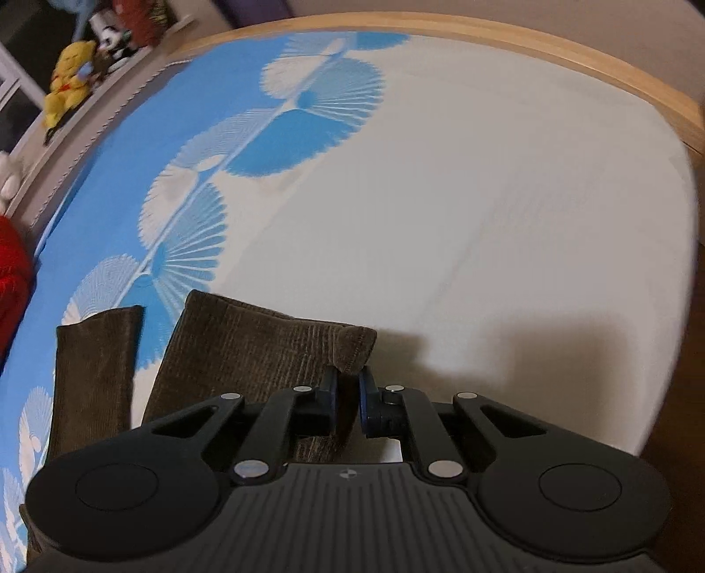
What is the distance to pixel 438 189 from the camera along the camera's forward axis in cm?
27.1

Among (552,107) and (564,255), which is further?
(552,107)

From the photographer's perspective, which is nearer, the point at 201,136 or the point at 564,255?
the point at 564,255

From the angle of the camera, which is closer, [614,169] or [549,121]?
[614,169]

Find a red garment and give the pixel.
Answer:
[11, 273]

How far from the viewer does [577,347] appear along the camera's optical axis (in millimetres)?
185

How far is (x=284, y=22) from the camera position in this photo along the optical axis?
1.796 ft

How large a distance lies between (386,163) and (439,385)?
21.1 cm

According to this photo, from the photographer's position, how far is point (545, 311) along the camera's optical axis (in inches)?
8.00

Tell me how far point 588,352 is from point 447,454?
0.187 meters

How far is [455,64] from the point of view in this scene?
33.7cm

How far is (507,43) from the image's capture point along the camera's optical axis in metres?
0.312

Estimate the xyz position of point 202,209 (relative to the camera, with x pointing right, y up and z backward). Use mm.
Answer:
(-185, 106, -368)

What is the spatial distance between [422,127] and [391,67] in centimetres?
15.4

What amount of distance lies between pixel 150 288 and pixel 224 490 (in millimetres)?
371

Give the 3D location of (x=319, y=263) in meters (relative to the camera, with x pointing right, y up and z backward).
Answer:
(-0.028, 0.027, -0.279)

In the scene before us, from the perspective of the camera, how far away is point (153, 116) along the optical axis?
0.611 m

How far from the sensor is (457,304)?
227 mm
